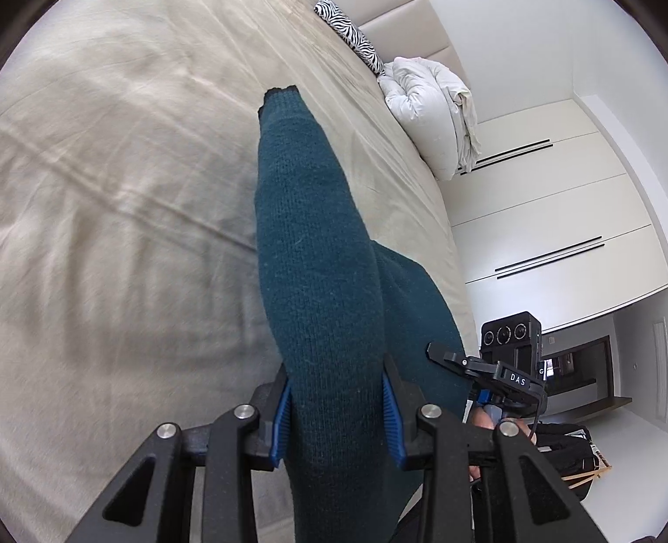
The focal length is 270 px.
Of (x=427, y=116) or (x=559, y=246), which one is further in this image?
(x=559, y=246)

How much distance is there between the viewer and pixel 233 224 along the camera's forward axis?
0.637ft

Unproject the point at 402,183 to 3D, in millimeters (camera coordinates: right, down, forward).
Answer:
(194, -254, 725)

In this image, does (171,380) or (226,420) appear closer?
(226,420)

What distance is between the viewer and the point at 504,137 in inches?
74.72

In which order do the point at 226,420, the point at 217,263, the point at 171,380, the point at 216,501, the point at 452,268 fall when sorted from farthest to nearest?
the point at 452,268
the point at 217,263
the point at 171,380
the point at 226,420
the point at 216,501

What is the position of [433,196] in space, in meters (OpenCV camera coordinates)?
(0.471, -0.363, 1.187)

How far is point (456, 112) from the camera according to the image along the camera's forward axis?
1.101 metres

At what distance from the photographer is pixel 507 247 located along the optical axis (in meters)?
1.743

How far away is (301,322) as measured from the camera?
0.110 meters

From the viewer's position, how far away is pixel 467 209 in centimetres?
202.1

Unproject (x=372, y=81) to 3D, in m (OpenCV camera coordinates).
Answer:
(0.188, -0.964, 1.094)

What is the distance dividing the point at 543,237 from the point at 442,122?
1.213 meters

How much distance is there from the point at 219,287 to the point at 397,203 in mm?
543

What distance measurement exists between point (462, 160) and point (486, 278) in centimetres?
91.2

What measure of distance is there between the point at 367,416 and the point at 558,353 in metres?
3.490

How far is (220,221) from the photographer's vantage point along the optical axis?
18.4 cm

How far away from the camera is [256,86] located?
28.1 centimetres

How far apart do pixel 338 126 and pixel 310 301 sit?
46.3 centimetres

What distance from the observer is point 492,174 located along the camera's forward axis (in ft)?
6.348

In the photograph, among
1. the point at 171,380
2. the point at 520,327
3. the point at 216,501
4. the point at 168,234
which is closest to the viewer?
the point at 216,501

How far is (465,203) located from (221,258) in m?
2.291

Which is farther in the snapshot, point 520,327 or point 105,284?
point 520,327
